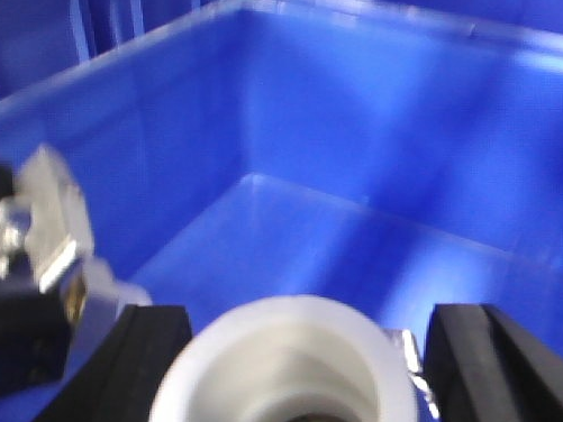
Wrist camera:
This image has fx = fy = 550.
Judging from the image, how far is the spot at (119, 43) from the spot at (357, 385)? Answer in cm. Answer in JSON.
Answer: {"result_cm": 49.3}
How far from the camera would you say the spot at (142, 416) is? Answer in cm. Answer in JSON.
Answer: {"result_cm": 8.0}
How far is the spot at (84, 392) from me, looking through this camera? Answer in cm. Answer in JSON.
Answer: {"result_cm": 8.4}
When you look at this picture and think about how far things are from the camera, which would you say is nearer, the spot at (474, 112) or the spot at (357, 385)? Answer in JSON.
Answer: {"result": "spot at (357, 385)"}
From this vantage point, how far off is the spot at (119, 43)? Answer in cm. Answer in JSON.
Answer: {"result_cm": 51.5}
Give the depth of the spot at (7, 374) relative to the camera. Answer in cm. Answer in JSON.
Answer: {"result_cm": 13.3}
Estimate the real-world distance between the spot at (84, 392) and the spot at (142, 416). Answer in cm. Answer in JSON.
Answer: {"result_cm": 1.0}
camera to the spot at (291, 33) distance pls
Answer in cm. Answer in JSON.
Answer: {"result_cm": 40.1}
